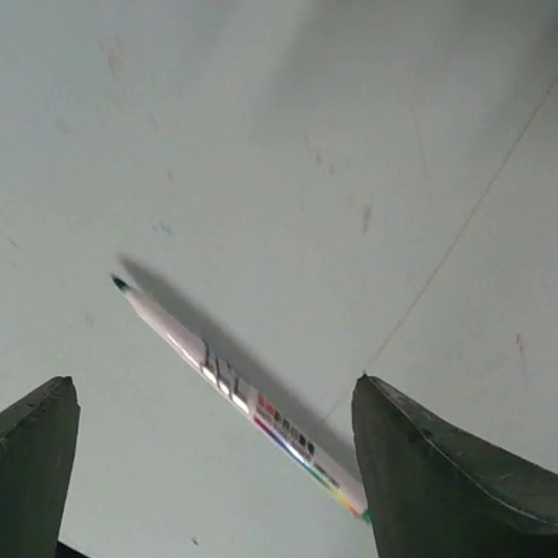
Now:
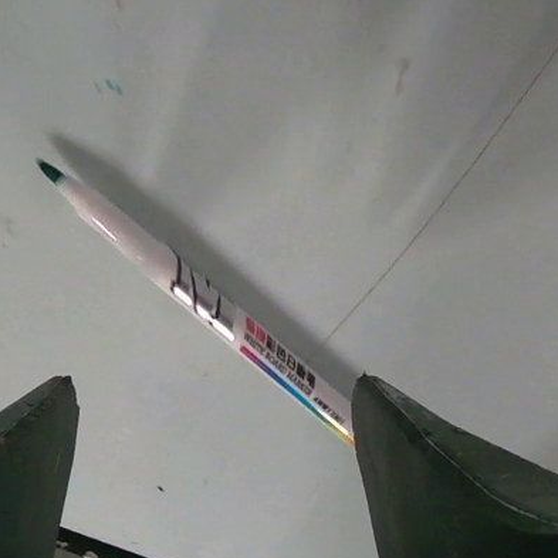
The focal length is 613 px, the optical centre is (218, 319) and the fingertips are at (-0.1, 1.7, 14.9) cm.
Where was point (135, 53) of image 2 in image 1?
[181, 206]
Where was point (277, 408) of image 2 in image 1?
[286, 472]
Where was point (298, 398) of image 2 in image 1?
[301, 463]
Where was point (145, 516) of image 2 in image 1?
out of view
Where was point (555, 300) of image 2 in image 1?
[512, 391]
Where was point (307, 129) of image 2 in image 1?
[300, 256]
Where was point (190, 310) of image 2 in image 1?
[215, 387]
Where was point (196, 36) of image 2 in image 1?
[222, 195]
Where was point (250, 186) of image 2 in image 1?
[260, 296]
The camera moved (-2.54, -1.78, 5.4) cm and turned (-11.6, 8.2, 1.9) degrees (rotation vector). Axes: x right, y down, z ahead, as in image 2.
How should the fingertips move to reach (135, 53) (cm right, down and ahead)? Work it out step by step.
Match in image 1: (181, 206)
Lens distortion: small
With the camera's turn undone = (181, 206) rotated by (11.6, -8.2, -1.9) degrees = (80, 70)
Shift in x = 80 - 135 = -55 px
Pixels from centre = 80 - 218 = -138 px
Depth = (focal length · move right - pixels from centre · move ahead) / shift = (613 · (-2.54) - (-138) · 5.4) / (-55) = (-1557.02 - (-745.2)) / (-55) = -811.82 / (-55) = 14.8 cm
Right of the camera = (x - centre x) · depth / focal length = (135 - 218) · 14.8 / 613 = -2.0 cm
Down from the camera = (y - centre y) · depth / focal length = (53 - 319) · 14.8 / 613 = -6.4 cm
From the fingertips = (right, down, depth) - fingertips = (-2.0, -6.4, 14.8) - (-0.1, 1.7, 14.9) = (-1.9, -8.1, -0.1) cm
Would closing now pinch that exact spot? no
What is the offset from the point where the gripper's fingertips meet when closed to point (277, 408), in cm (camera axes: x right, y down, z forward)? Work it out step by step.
Match in image 1: (286, 472)
Lens distortion: small
With the camera's turn undone = (286, 472) rotated by (11.6, -8.2, -1.9) degrees = (200, 343)
Shift in x = 200 - 277 = -77 px
Pixels from centre = 200 - 218 = -18 px
Depth = (focal length · move right - pixels from centre · move ahead) / shift = (613 · (-2.54) - (-18) · 5.4) / (-77) = (-1557.02 - (-97.2)) / (-77) = -1459.82 / (-77) = 19.0 cm
Right of the camera = (x - centre x) · depth / focal length = (277 - 218) · 19.0 / 613 = 1.8 cm
Down from the camera = (y - centre y) · depth / focal length = (408 - 319) · 19.0 / 613 = 2.8 cm
From the fingertips = (right, down, depth) - fingertips = (1.8, 2.8, 19.0) - (-0.1, 1.7, 14.9) = (1.9, 1.1, 4.1) cm
Would closing now pinch that exact spot? no
